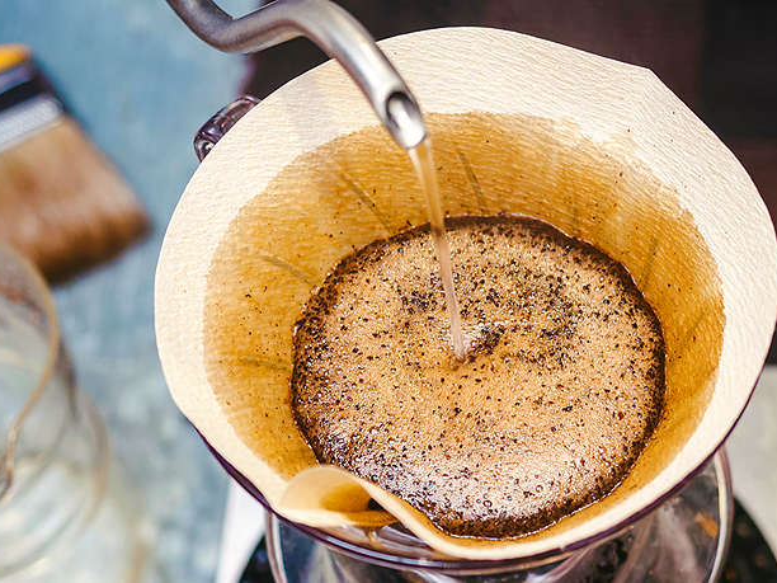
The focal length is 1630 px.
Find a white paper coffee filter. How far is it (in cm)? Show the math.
Pixel: (489, 167)
Endpoints: (155, 285), (766, 214)
Size in pixels = √((766 - 155)² + (285 - 214)²) = 615 px
Real size ≈ 11.2 cm
Depth = focal length × real size / size in pixels = 1630 × 11.2 / 615 = 29.7 cm
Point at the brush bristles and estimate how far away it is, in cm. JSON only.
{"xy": [38, 202], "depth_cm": 46.8}
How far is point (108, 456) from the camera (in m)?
0.433
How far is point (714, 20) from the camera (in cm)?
50.2
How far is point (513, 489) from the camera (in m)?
0.295
